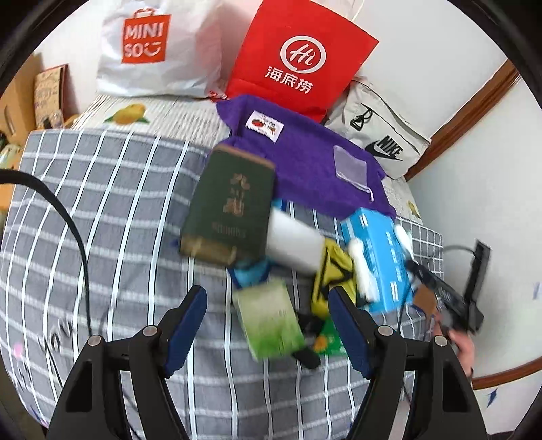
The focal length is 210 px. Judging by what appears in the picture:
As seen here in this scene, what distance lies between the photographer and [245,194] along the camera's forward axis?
0.200 meters

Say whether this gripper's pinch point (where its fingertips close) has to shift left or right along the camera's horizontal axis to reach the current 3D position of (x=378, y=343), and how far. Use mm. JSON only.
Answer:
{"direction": "right", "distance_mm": 44}

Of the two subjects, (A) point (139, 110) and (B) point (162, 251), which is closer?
(B) point (162, 251)

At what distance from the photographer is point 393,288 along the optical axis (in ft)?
0.792

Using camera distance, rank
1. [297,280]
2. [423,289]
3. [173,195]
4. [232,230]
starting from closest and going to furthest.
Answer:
[232,230] < [173,195] < [297,280] < [423,289]

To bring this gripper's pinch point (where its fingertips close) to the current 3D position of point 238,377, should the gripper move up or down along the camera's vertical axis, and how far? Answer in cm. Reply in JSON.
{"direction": "down", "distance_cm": 11.1}

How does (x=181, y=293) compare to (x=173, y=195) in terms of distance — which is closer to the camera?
(x=181, y=293)

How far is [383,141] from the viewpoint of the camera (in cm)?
41.8

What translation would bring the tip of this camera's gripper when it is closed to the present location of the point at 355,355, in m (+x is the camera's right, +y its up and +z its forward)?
(0.037, -0.016, -0.059)

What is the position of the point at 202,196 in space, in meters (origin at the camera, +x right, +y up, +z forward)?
(-0.059, 0.035, 0.181)

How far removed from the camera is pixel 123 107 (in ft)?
0.822

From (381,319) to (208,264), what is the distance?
0.908 ft

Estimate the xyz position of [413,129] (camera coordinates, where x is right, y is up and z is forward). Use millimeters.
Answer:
(397, 289, 407)

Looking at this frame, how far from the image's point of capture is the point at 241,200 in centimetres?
19.5

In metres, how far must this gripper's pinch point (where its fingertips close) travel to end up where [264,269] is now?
0.110

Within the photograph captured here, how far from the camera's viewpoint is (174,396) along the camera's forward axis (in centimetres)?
14.0

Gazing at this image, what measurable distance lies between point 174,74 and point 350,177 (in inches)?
15.22

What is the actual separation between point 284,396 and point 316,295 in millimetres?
128

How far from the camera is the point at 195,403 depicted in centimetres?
14.4

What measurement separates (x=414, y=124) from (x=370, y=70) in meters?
0.196

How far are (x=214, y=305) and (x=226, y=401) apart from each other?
0.104m

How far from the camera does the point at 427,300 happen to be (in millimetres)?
360

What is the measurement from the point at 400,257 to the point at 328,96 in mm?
343

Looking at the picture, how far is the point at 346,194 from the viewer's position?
1.193 feet

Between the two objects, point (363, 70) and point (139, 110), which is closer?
point (139, 110)

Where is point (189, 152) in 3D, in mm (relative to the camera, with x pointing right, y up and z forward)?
(-104, 111, 250)

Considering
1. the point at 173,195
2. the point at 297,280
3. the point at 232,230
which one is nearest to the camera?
the point at 232,230
